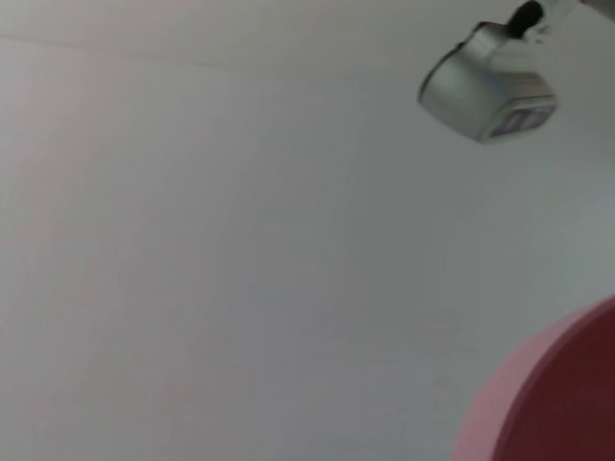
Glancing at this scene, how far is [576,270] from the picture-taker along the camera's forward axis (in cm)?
52.0

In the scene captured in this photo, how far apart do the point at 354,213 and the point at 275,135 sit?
0.109 metres

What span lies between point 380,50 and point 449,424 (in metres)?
0.364

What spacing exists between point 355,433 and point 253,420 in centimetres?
8.0

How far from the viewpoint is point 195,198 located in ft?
1.755

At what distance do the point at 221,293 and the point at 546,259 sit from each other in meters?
0.287

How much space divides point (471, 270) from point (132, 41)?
1.316 feet

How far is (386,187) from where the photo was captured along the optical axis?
543 mm

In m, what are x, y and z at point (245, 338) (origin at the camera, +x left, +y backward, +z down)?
(0.046, -0.487, 0.088)

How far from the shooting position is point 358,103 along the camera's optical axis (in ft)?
1.892

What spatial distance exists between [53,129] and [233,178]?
0.180 m

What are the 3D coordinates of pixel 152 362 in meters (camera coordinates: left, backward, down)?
(0.121, -0.478, 0.106)

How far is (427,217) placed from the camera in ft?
1.749

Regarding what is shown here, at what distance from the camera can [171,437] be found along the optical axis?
1.501 ft

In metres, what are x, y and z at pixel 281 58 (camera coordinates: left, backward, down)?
(0.020, -0.594, -0.177)

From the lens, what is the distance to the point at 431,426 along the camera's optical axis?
46.4cm

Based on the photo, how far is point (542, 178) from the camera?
0.552 meters

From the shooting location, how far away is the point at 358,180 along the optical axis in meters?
0.546
